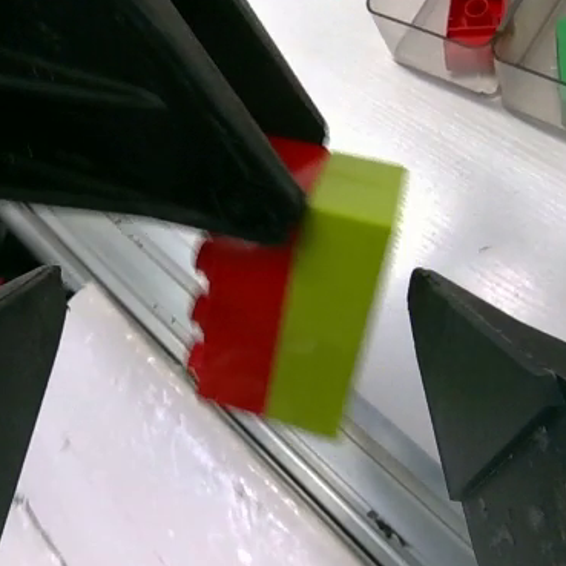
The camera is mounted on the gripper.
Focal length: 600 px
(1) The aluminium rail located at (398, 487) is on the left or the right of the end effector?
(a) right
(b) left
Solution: a
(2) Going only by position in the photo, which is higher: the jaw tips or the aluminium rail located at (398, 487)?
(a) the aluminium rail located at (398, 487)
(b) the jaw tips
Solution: b
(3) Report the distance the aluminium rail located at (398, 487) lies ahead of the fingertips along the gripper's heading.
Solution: 1.3 cm
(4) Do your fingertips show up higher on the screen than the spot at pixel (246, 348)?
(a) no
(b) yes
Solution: b
